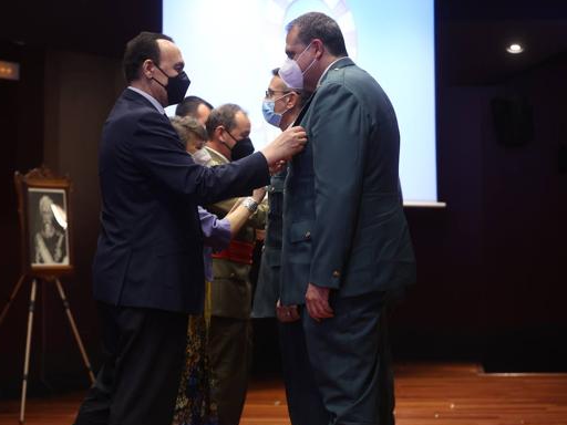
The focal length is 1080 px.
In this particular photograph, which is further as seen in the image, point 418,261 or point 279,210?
point 418,261

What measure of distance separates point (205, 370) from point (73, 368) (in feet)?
9.83

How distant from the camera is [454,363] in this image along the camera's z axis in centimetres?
745

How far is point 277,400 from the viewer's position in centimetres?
581

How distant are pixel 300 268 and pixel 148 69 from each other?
73 cm

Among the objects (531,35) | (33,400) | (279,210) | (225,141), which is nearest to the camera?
(279,210)

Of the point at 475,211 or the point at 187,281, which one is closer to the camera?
the point at 187,281

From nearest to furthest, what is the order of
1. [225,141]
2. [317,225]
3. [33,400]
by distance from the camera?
[317,225], [225,141], [33,400]

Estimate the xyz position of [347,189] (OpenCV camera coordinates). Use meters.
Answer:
(0.16, -0.06, 2.65)

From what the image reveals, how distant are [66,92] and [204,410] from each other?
10.8 feet

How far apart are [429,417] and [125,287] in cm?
275

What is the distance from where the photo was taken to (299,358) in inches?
114

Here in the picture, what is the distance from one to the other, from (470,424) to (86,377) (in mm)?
2422

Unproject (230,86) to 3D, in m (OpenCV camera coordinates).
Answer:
(-0.29, -0.70, 6.01)

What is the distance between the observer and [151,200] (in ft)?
9.27

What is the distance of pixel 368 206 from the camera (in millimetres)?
2740

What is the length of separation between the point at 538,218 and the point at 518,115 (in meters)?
0.80

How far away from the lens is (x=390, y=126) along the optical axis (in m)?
2.81

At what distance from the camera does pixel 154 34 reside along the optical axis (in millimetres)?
3046

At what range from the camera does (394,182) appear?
9.25 ft

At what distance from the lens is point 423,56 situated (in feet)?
22.2

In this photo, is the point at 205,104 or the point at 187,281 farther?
the point at 205,104

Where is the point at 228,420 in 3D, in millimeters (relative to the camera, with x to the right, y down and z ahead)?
(-184, 698, 3621)
